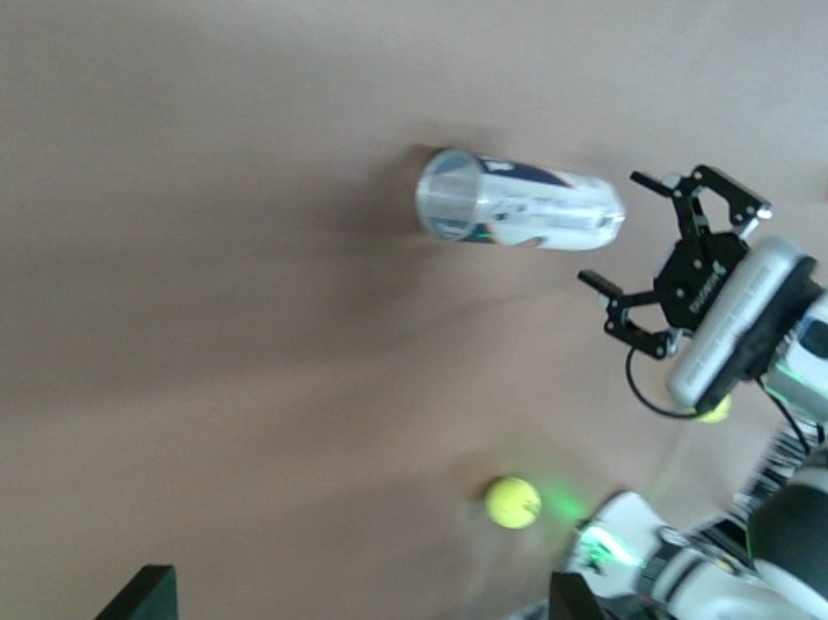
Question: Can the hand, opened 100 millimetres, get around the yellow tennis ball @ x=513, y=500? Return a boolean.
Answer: true

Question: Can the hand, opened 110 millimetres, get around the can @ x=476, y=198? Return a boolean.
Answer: true

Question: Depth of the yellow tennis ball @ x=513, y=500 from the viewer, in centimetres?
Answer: approximately 82.9 centimetres

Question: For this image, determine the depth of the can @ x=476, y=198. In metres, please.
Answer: approximately 0.512 metres

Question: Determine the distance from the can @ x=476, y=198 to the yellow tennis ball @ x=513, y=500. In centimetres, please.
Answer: approximately 45.2 centimetres

